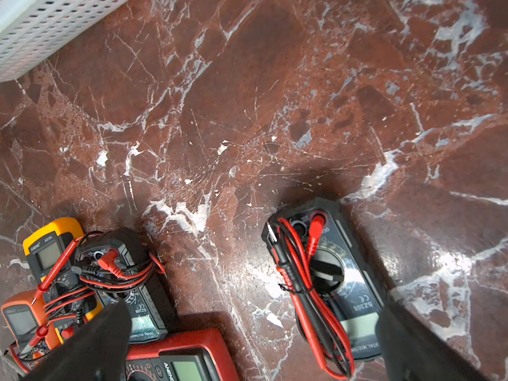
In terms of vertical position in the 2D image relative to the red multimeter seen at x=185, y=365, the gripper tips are further up.
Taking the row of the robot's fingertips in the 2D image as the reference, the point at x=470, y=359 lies below it.
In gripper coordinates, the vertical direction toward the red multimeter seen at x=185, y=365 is down.
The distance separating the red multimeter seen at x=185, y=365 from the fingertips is 227 mm.
